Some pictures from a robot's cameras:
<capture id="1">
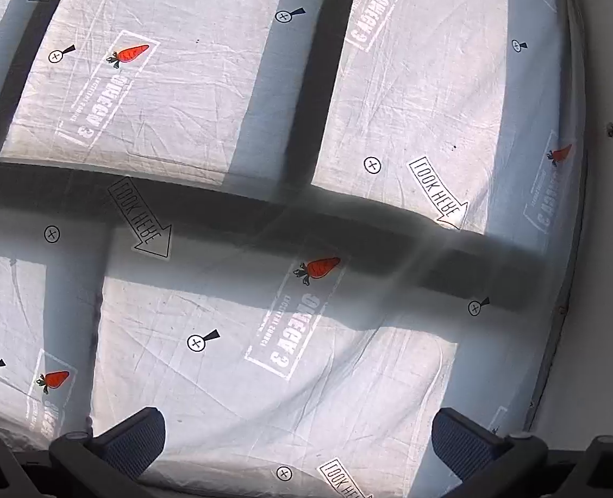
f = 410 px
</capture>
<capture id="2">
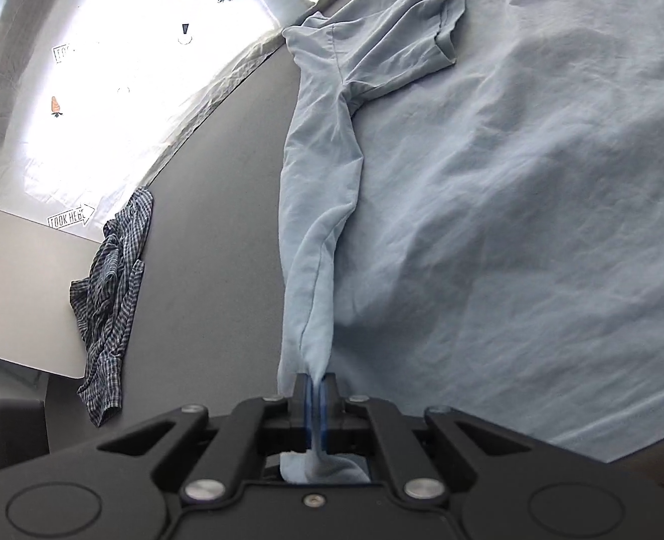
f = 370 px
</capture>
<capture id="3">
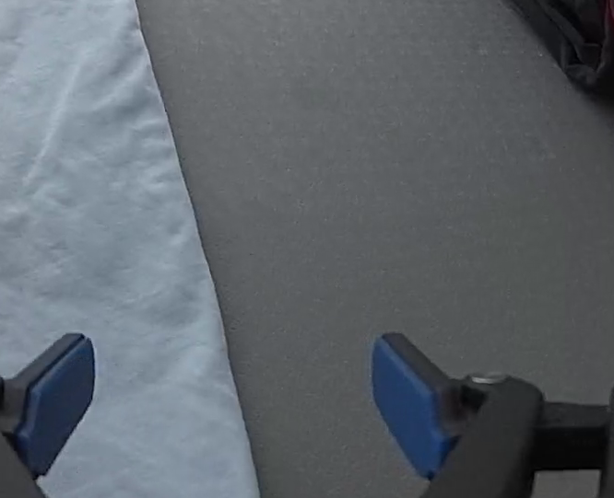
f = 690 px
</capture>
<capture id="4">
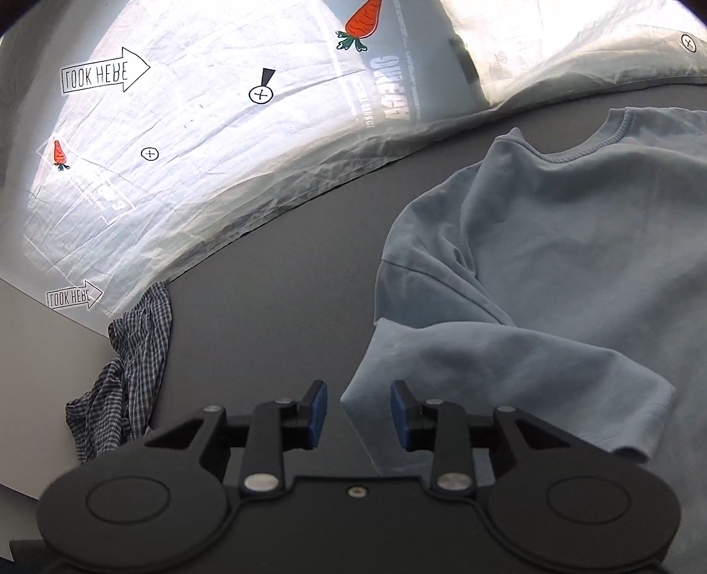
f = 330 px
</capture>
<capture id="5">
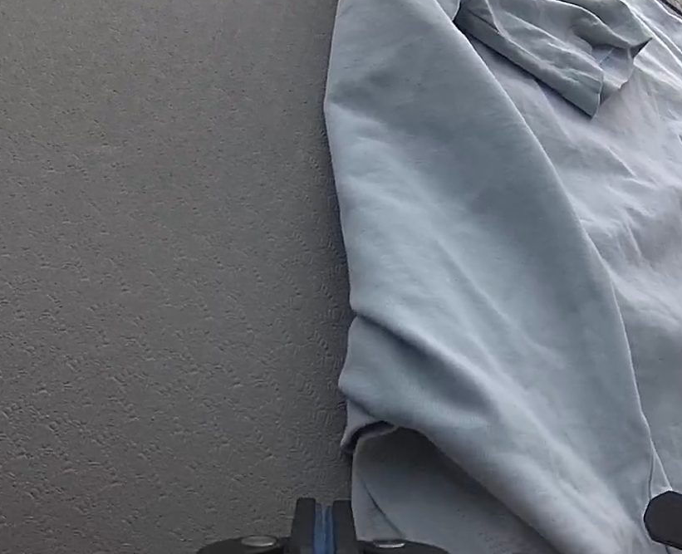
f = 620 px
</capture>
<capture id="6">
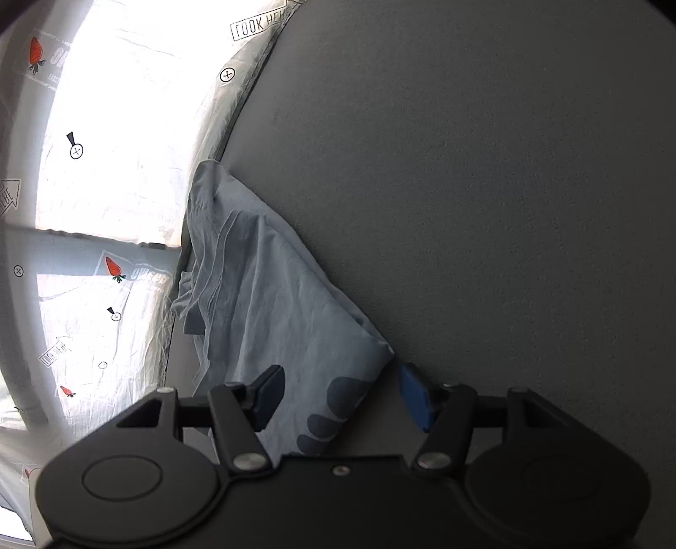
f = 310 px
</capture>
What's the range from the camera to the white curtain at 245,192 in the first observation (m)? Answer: approximately 0.624 m
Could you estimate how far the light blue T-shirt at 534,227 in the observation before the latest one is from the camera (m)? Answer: approximately 0.245 m
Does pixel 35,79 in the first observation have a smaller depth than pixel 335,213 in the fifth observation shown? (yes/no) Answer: no
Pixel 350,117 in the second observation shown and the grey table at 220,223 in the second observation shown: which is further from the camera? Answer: the grey table at 220,223 in the second observation shown
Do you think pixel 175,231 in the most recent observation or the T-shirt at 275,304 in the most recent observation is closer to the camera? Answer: the T-shirt at 275,304 in the most recent observation
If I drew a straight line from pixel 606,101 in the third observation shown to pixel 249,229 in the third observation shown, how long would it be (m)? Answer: approximately 0.252 m
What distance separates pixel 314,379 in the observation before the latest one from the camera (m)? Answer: approximately 0.196 m
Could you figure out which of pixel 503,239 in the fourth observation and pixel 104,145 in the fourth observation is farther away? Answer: pixel 104,145 in the fourth observation
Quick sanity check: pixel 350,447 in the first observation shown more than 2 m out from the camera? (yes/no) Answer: no
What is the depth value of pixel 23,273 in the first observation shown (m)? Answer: approximately 0.557 m
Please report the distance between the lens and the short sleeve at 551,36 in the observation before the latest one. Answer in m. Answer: approximately 0.367 m
